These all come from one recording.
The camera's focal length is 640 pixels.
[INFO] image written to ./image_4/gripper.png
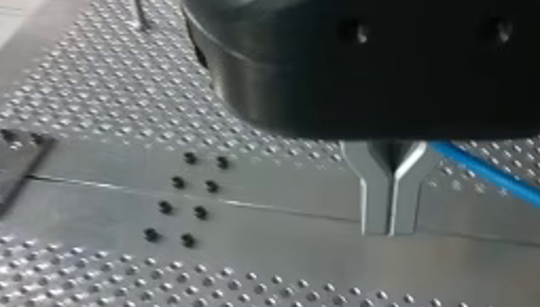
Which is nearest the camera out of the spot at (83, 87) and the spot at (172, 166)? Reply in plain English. The spot at (172, 166), by the look of it.
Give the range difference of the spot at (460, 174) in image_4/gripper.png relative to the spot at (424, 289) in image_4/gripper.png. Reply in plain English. 8.2 cm more distance.
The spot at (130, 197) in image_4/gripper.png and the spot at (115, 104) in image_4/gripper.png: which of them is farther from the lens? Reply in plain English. The more distant is the spot at (115, 104) in image_4/gripper.png.
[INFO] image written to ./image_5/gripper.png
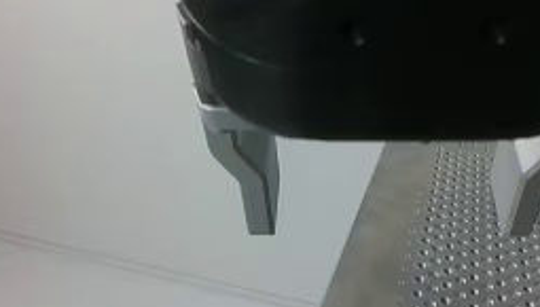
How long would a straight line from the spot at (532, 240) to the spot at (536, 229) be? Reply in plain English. Roughly 2.4 cm in a straight line.
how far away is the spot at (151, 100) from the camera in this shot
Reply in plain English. Somewhere near 138.9 cm.
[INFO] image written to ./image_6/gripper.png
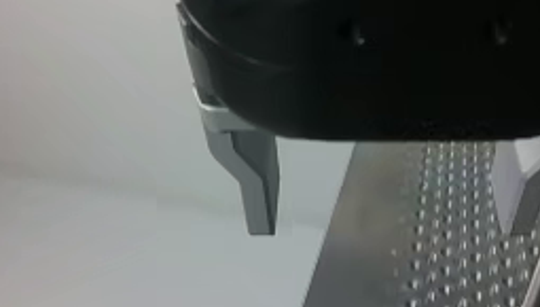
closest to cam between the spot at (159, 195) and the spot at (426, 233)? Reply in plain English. Going with the spot at (426, 233).
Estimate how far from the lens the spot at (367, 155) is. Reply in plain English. It's about 52.6 cm away.
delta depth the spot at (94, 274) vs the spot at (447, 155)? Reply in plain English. My estimate is 84.2 cm.
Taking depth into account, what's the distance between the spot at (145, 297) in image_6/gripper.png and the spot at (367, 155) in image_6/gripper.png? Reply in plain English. Just about 90.9 cm.
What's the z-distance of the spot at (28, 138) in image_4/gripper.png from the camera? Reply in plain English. Close to 61.3 cm.
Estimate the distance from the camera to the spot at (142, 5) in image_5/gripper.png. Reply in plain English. It's about 131.2 cm away.
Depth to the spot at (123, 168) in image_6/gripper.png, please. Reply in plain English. About 159.4 cm from the camera.
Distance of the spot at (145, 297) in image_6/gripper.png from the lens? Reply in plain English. Approximately 132.1 cm.
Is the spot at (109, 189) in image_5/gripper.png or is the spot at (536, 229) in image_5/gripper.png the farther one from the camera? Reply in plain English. The spot at (109, 189) in image_5/gripper.png lies farther out.
